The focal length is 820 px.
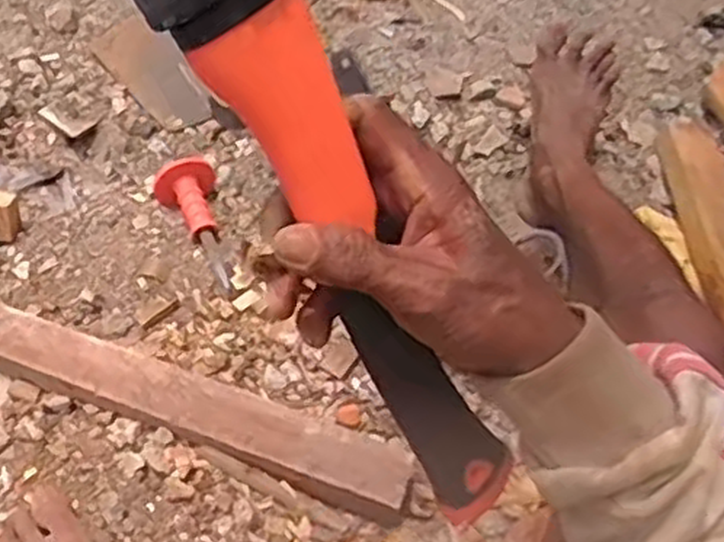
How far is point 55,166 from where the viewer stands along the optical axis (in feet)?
3.29

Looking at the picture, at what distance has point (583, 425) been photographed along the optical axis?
1.240ft

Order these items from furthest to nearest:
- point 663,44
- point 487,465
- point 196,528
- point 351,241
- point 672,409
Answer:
1. point 663,44
2. point 196,528
3. point 487,465
4. point 672,409
5. point 351,241

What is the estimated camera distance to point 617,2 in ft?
4.09

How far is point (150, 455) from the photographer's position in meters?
0.75

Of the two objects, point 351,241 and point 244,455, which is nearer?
point 351,241

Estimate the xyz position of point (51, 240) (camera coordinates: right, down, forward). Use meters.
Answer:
(-0.369, -0.036, 0.930)

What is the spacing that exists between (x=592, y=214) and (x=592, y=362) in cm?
50.8

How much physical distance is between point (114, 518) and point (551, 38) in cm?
70.2

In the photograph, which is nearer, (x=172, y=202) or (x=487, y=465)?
(x=487, y=465)

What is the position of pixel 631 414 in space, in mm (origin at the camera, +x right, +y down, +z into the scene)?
(112, 61, 376)

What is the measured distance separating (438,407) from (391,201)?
0.398 ft

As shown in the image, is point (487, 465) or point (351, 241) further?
point (487, 465)

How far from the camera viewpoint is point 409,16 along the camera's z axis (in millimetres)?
1205

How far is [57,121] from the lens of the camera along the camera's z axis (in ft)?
3.42

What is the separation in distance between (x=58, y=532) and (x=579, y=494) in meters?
0.47

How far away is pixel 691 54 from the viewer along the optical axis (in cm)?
122.7

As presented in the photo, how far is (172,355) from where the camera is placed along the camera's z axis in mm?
828

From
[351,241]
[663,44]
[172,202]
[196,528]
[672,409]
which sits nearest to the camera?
[351,241]

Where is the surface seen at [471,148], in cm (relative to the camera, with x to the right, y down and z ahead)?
(13.3, -15.6, 108.5)

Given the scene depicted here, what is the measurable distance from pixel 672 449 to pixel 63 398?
0.59 metres

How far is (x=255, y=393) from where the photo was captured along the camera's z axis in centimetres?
81.6

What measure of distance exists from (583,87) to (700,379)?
0.67m
